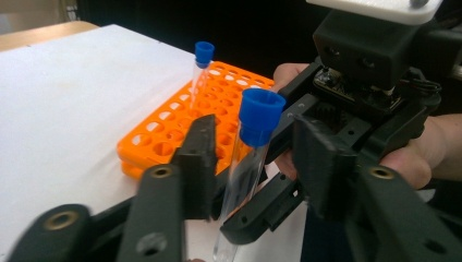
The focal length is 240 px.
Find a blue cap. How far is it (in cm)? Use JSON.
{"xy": [262, 105], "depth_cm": 8.3}
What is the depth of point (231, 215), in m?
0.116
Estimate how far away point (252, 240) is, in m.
0.115
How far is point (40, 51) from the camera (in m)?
0.392
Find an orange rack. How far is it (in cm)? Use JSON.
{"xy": [146, 146], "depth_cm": 21.5}
